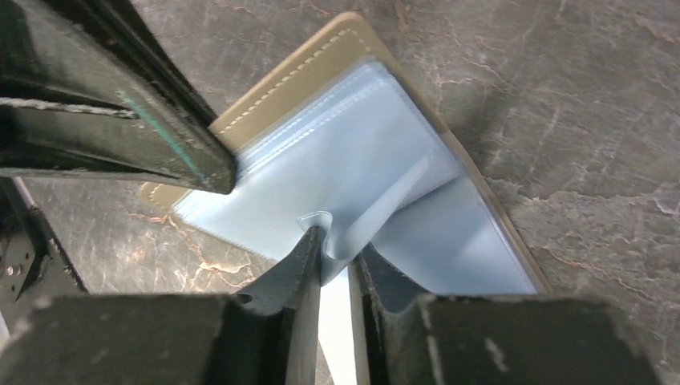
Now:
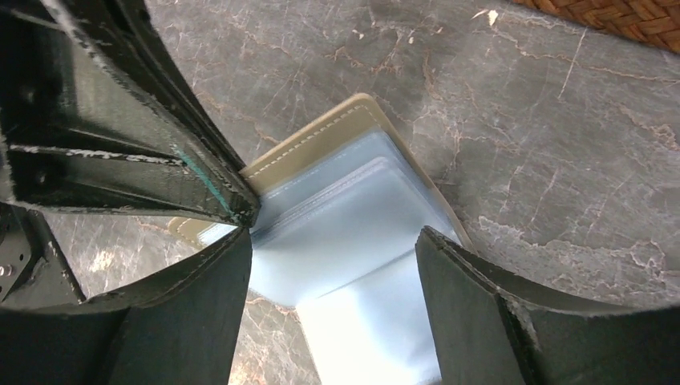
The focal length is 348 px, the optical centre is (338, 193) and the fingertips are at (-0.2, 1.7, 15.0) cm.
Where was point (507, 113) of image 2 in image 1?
[495, 46]
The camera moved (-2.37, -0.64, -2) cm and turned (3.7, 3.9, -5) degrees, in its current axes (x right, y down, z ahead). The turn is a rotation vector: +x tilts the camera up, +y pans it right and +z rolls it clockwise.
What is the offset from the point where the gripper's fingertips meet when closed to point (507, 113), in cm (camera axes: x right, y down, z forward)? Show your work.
Match in image 1: (495, 46)
Lens distortion: small
With the camera's turn undone = (495, 46) rotated by (-3.7, -3.9, 5) degrees = (475, 88)
Parallax in x = 475 − 507 = -32 px
Pixels from centre = 475 − 338 = 137 px
Depth = (focal length × move right − pixels from centre × move ahead) / parallax = (348 × (-2.37) − 137 × (-2)) / (-32) = (-824.76 − (-274)) / (-32) = -550.76 / (-32) = 17.2 cm
Right of the camera = (x − centre x) × depth / focal length = (507 − 338) × 17.2 / 348 = 8.4 cm
Down from the camera = (y − centre y) × depth / focal length = (113 − 193) × 17.2 / 348 = -4.0 cm
Offset = (right, down, depth) − fingertips = (8.4, -4.0, 17.2) − (-0.2, 1.7, 15.0) = (8.6, -5.7, 2.2) cm
If I closed now, would that point be between the fingertips? no
